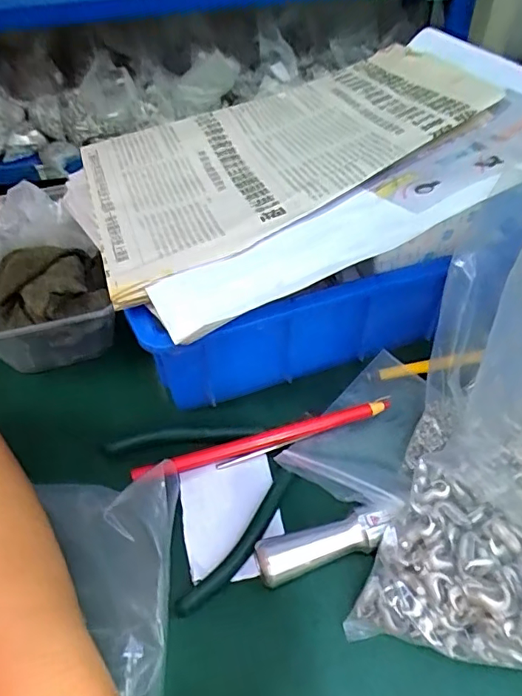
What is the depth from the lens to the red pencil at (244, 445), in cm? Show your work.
Edge pixels: (132, 481), (389, 405)
True size across the view ≈ 16.9 cm
Size in pixels = sqrt((389 - 132)^2 + (481 - 405)^2) = 268 px
Focal length ≈ 530 px
Depth = focal length * true size / size in pixels = 530 * 16.9 / 268 = 33.4 cm
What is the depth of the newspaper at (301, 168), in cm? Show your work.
Edge pixels: (98, 229), (501, 96)
True size across the view ≈ 28.5 cm
Size in pixels = sqrt((501 - 98)^2 + (229 - 96)^2) = 424 px
Depth = focal length * true size / size in pixels = 530 * 28.5 / 424 = 35.6 cm
